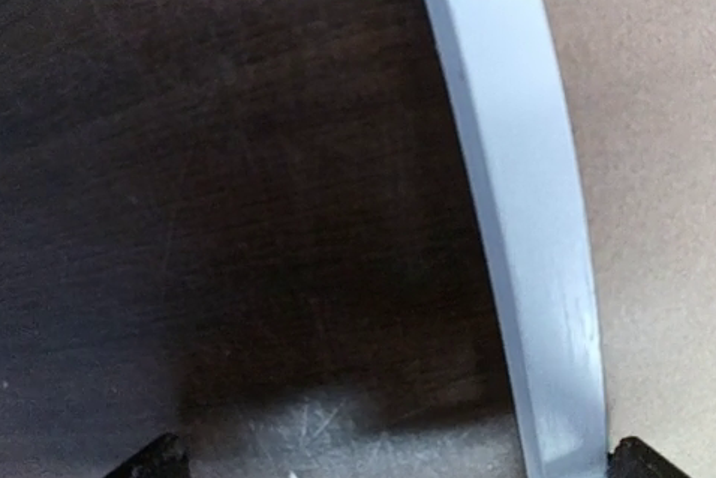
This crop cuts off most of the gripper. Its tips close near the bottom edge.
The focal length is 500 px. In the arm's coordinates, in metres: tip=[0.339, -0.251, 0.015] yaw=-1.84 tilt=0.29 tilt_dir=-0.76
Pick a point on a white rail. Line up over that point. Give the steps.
White rail: pixel (501, 137)
Spot straight below the gripper: (394, 446)
Gap right in the picture ~ 0.018 m
Gap up in the picture ~ 0.066 m
Picture right, in the arm's axes = (cos(yaw), sin(yaw)) = (cos(-1.84), sin(-1.84)) = (-0.266, -0.964)
Picture up, in the arm's axes = (-sin(yaw), cos(yaw)) = (0.964, -0.266)
Move = gap right * picture right + gap up * picture up = 0.018 * (-0.266, -0.964) + 0.066 * (0.964, -0.266) = (0.059, -0.035) m
Goal = tip + move = (0.339, -0.251) + (0.059, -0.035) = (0.398, -0.286) m
Length of the move = sqrt(0.059**2 + (-0.035)**2) = 0.069 m
Already lined up (within 0.02 m)? 0.069 >= 0.02, so no
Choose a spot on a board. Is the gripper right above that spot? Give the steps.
Board: pixel (712, 137)
Spot straight below the gripper: (394, 446)
Gap right in the picture ~ 0.067 m
Gap up in the picture ~ 0.068 m
Picture right, in the arm's axes = (cos(yaw), sin(yaw)) = (cos(-1.84), sin(-1.84)) = (-0.266, -0.964)
Picture up, in the arm's axes = (-sin(yaw), cos(yaw)) = (0.964, -0.266)
Move = gap right * picture right + gap up * picture up = 0.067 * (-0.266, -0.964) + 0.068 * (0.964, -0.266) = (0.048, -0.083) m
Goal = tip + move = (0.339, -0.251) + (0.048, -0.083) = (0.387, -0.334) m
Length of the move = sqrt(0.048**2 + (-0.083)**2) = 0.096 m
Lined up (within 0.02 m)? 0.096 >= 0.02, so no
